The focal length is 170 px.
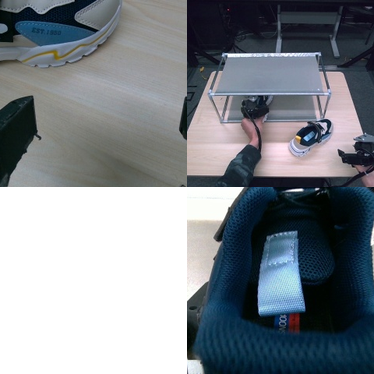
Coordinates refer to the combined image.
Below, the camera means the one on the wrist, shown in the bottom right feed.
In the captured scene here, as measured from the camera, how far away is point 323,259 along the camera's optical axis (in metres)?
0.08

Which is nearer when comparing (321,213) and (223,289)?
(223,289)

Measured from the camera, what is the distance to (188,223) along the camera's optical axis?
0.20 meters

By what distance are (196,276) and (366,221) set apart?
144 millimetres

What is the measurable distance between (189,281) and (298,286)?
0.400ft

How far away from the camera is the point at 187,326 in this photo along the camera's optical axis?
0.08 m

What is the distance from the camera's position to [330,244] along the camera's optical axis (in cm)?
8.5

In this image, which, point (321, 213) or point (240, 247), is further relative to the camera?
point (321, 213)

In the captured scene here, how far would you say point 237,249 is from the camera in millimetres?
68

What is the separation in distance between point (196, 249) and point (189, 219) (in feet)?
0.17

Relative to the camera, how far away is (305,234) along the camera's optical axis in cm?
8.3

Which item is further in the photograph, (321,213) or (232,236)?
(321,213)

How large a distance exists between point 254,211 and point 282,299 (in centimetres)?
3.8

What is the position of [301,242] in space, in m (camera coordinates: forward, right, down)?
(0.081, 0.010, -0.018)

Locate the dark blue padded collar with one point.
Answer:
(307, 342)

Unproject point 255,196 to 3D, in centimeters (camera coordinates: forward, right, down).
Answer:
(6.9, -1.0, -3.5)

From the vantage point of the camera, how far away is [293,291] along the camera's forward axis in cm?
7.0

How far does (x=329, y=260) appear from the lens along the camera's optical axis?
0.08 metres
